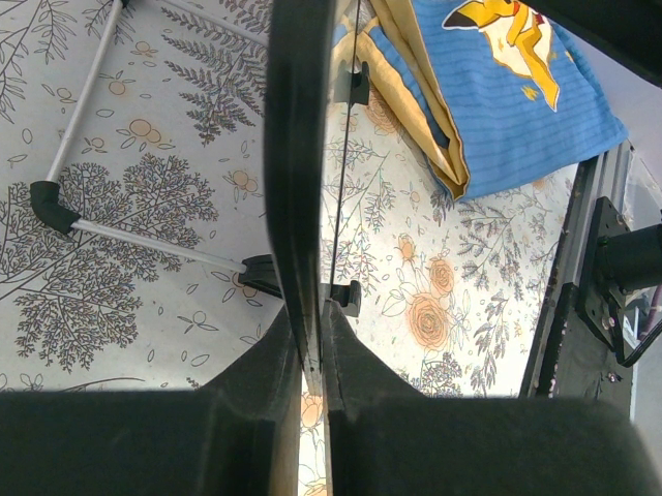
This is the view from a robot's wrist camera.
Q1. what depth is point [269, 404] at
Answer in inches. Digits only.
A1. 2.6

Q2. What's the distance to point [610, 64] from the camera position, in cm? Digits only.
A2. 65.2

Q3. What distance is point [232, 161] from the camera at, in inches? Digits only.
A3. 10.2

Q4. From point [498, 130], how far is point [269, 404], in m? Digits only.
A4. 0.424

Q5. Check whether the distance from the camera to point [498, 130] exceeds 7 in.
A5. yes

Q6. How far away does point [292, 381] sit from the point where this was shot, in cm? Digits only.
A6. 8.3

